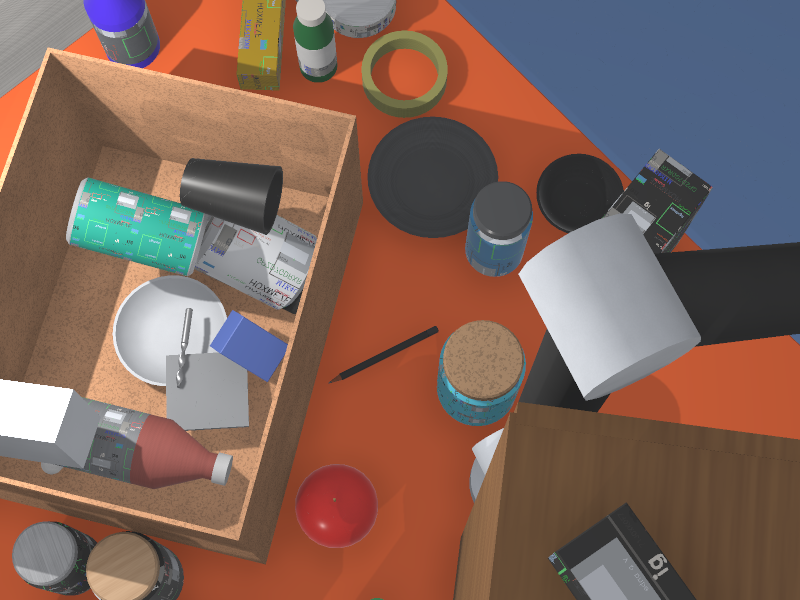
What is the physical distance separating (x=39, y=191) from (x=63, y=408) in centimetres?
24.6

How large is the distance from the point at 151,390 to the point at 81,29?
1.798 feet

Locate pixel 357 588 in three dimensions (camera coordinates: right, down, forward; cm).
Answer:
(-4.2, 28.8, 126.1)

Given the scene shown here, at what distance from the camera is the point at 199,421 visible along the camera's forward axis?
1.265 metres

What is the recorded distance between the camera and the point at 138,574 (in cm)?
113.4

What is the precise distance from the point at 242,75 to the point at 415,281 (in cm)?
29.7

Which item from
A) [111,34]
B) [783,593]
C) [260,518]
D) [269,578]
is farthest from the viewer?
[111,34]

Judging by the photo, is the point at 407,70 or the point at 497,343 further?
the point at 407,70

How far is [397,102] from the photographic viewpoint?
4.559ft

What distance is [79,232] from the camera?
1171 mm

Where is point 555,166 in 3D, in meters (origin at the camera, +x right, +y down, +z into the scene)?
(0.168, -0.144, 1.367)

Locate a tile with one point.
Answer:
[207,392]

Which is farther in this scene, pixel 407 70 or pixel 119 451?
pixel 407 70

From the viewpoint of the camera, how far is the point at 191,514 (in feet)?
4.200

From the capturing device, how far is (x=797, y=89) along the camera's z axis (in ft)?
7.349

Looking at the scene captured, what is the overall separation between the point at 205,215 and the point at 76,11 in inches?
20.22

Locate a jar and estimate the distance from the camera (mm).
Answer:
[259,260], 1251 mm

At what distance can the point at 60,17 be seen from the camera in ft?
5.116

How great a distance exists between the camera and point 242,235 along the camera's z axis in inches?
48.91
